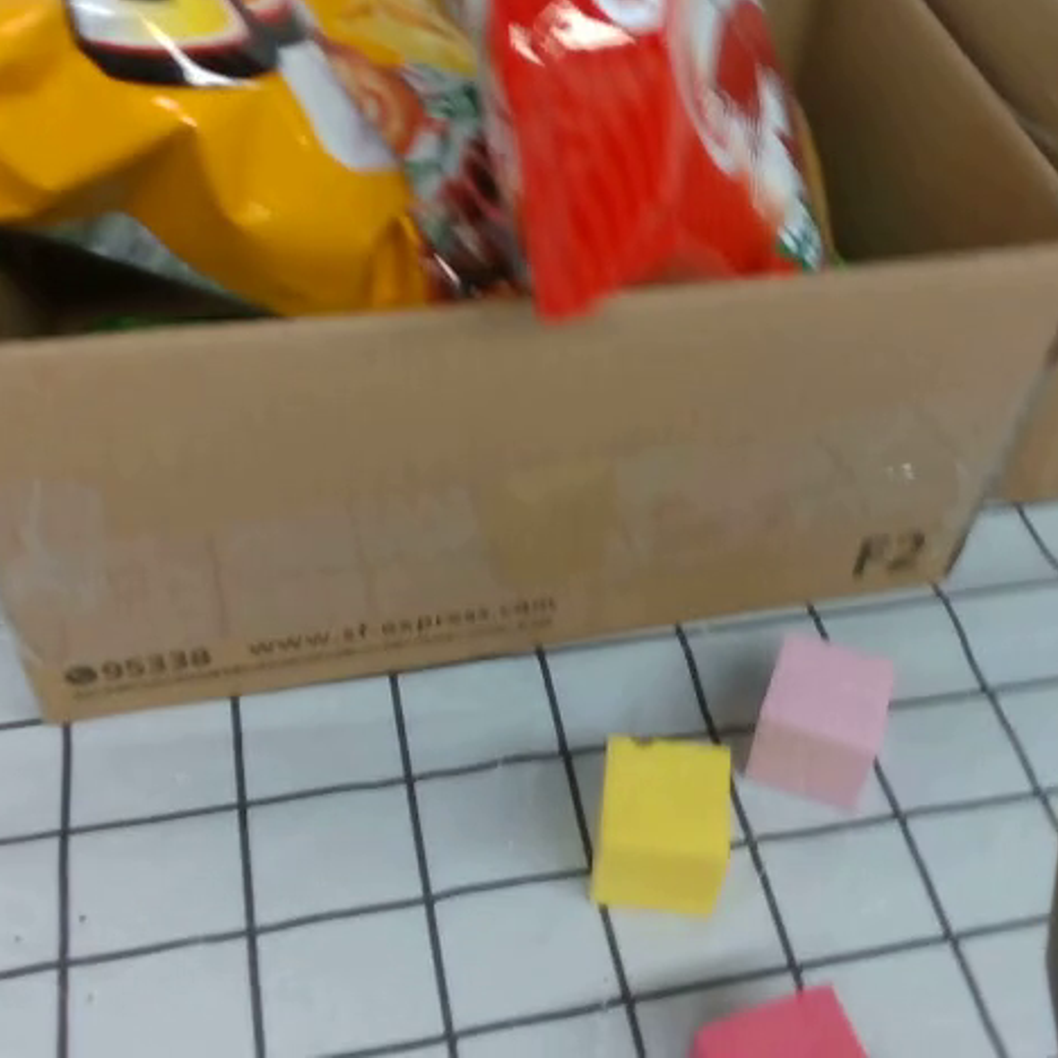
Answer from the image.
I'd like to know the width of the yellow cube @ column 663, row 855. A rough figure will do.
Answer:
I'd estimate 4 cm.
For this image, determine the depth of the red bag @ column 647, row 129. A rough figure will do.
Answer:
Approximately 33 cm.
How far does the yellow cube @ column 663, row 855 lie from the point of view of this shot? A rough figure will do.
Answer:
That's 39 cm.
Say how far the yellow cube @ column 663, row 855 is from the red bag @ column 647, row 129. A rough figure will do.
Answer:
It comes to 20 cm.
